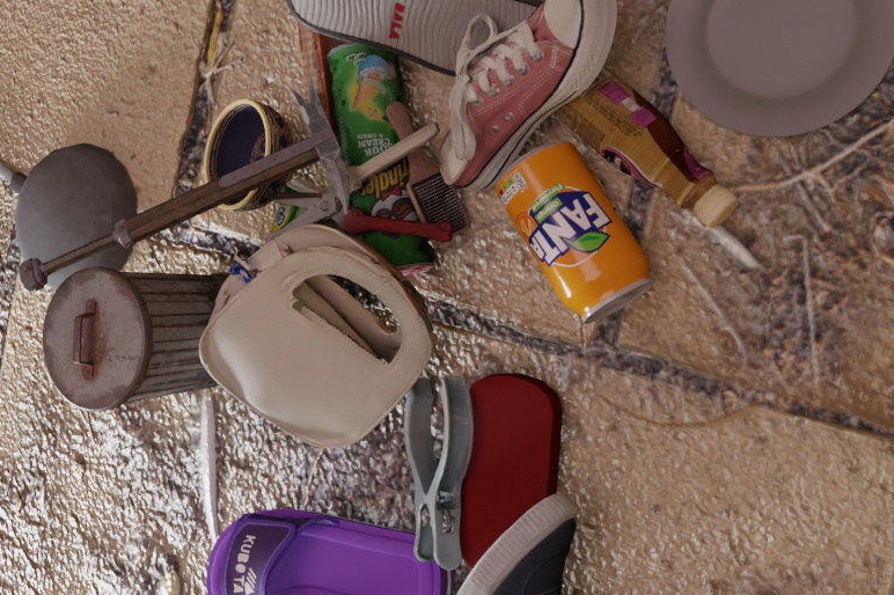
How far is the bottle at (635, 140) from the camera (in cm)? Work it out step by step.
Opposite edges: (583, 93), (730, 215)
Actual span across the view ≈ 15.8 cm
Apparent span = √((730 - 583)² + (215 - 93)²) = 191 px
Focal length ≈ 1060 px
Distance from the camera = focal length · actual span / apparent span = 1060 · 15.8 / 191 = 87.7 cm
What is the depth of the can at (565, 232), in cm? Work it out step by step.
Opposite edges: (526, 153), (621, 307)
Actual span across the view ≈ 15.3 cm
Apparent span = √((621 - 526)² + (307 - 153)²) = 181 px
Distance from the camera = focal length · actual span / apparent span = 1060 · 15.3 / 181 = 89.6 cm
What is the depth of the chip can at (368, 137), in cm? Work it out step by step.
Opposite edges: (359, 44), (403, 273)
Actual span across the view ≈ 22.1 cm
Apparent span = √((403 - 359)² + (273 - 44)²) = 233 px
Distance from the camera = focal length · actual span / apparent span = 1060 · 22.1 / 233 = 100.5 cm
